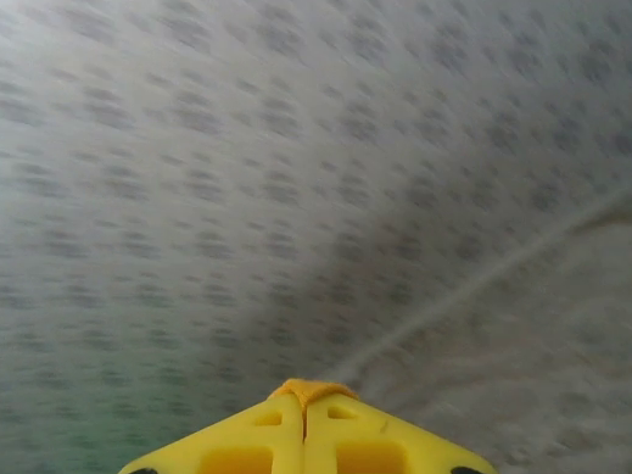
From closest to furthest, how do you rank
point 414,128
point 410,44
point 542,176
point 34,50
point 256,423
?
point 256,423, point 34,50, point 410,44, point 414,128, point 542,176

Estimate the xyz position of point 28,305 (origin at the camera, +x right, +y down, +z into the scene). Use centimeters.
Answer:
(-37.0, 8.8, 59.5)

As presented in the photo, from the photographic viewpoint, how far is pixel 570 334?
0.543 meters

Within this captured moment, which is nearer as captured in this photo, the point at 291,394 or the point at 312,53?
the point at 291,394

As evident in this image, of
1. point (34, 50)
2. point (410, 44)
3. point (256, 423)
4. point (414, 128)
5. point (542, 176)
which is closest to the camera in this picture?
point (256, 423)

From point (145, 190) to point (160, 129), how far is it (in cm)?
7.7

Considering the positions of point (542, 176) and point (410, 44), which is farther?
point (542, 176)

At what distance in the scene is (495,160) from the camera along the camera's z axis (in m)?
0.578

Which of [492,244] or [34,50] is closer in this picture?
[34,50]

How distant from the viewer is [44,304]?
0.598 meters

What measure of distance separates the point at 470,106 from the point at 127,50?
36.0 centimetres

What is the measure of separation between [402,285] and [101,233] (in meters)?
0.406

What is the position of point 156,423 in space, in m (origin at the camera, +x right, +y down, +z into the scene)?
(-0.271, 0.316, 0.793)

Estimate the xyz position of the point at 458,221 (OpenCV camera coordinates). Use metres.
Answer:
(0.185, -0.021, 0.627)

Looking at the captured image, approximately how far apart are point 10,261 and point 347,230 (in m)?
0.410

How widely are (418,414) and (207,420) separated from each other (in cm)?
38.7

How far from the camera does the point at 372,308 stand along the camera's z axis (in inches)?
27.68

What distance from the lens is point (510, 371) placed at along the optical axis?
1.850 ft

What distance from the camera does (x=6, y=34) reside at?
0.407 metres

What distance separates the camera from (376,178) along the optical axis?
0.566 metres

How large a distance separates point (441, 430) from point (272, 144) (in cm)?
39.4

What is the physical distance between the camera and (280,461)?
0.217 feet

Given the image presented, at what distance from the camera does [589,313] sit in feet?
1.778
